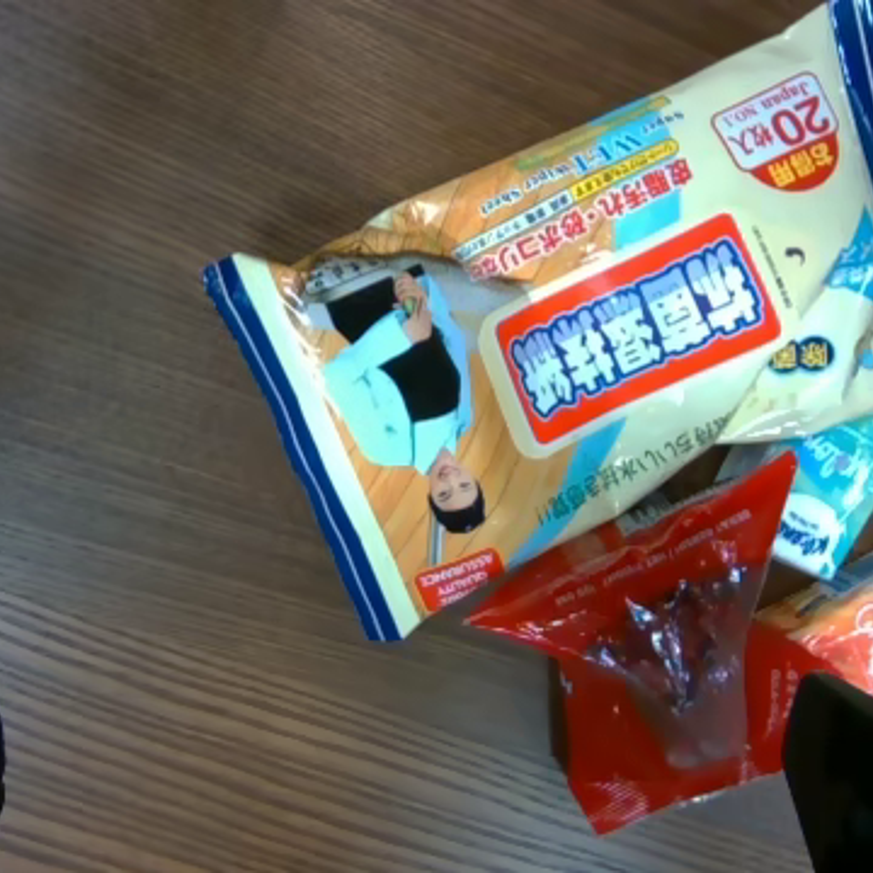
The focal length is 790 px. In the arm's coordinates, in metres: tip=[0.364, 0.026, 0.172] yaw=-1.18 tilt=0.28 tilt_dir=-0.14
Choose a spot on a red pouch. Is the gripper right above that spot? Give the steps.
Red pouch: pixel (672, 655)
Where the gripper would land: (319, 447)
Offset right in the image ~ 0.107 m
Offset up in the image ~ -0.063 m
Image right, in the arm's axes = (cos(yaw), sin(yaw)) = (cos(-1.18), sin(-1.18)) = (0.381, -0.925)
Image up, in the arm's axes = (-sin(yaw), cos(yaw)) = (0.925, 0.381)
Move = offset right * image right + offset up * image up = 0.107 * (0.381, -0.925) + (-0.063) * (0.925, 0.381) = (-0.018, -0.123) m
New position = tip + move = (0.364, 0.026) + (-0.018, -0.123) = (0.346, -0.097) m
Distance to move = sqrt((-0.018)**2 + (-0.123)**2) = 0.124 m
Lined up (within 0.02 m)? 0.124 >= 0.02, so no
